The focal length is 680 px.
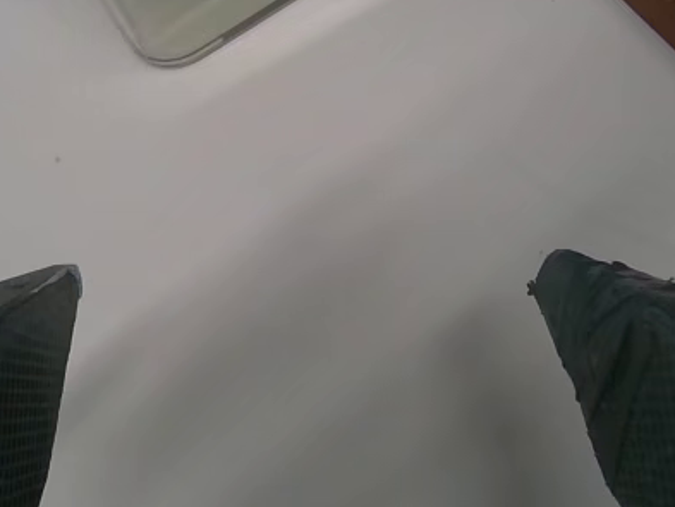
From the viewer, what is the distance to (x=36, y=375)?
80 millimetres

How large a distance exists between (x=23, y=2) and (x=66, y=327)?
0.398ft

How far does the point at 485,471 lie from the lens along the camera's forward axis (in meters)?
0.122

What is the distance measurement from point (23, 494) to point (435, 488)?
0.074 m

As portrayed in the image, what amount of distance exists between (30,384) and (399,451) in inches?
2.83

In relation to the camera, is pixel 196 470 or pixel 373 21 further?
pixel 373 21

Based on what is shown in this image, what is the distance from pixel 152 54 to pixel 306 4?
4.1 cm

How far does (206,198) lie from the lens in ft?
0.495

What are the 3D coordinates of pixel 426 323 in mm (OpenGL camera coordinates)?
(17, -14, -136)

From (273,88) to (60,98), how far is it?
0.055m

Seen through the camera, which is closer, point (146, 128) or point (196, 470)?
point (196, 470)

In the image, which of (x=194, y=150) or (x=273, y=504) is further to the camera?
(x=194, y=150)

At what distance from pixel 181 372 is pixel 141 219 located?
0.123 ft

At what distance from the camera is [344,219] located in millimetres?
146

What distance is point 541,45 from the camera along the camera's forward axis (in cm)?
15.4

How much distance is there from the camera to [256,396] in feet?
0.440

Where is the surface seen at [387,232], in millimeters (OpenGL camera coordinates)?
(10, 4, -144)

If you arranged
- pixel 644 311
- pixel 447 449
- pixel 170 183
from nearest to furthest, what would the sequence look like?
pixel 644 311 → pixel 447 449 → pixel 170 183

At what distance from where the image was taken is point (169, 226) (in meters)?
0.150

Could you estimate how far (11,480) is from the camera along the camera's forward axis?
7.0cm

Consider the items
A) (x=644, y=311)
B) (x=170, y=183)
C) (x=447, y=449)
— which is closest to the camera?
(x=644, y=311)

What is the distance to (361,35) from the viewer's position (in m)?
0.161

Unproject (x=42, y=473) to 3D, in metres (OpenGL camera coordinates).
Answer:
(-0.036, -0.027, -0.080)
